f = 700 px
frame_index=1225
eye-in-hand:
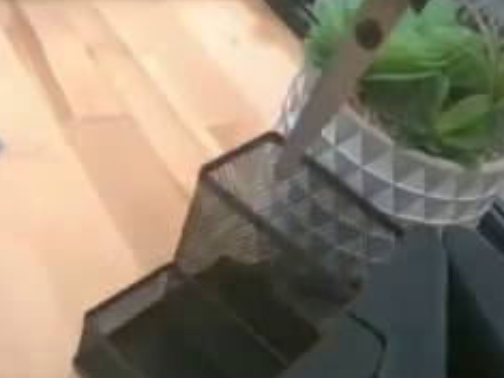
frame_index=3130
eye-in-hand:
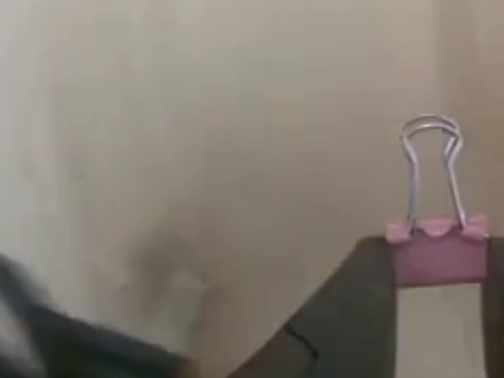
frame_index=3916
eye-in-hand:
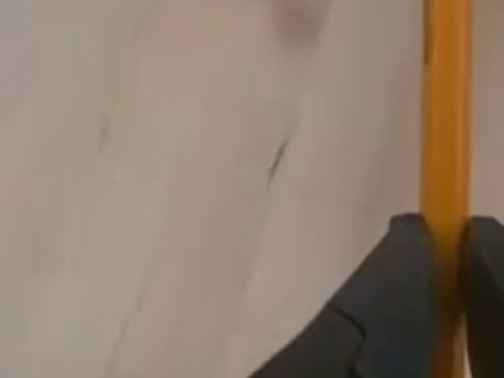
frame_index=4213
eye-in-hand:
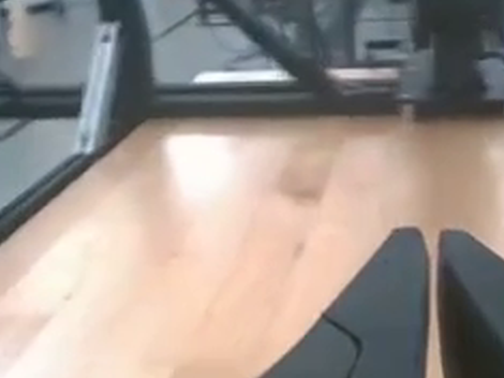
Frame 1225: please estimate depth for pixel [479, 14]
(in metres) Maybe 0.366 m.
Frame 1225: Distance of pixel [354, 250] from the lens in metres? I'd estimate 0.348 m.
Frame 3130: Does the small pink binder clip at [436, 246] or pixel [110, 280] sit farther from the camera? Pixel [110, 280] is further.
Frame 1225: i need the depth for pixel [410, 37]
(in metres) About 0.340 m.
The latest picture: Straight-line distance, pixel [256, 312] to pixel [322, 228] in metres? roughly 0.110 m
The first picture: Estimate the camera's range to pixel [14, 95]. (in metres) The camera is 0.465 m from pixel [14, 95].
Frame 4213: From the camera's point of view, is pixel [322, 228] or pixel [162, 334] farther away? The more distant is pixel [322, 228].
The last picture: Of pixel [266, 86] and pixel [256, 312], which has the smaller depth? Pixel [256, 312] is in front.
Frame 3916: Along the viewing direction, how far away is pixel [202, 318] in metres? Estimated at 0.324 m.
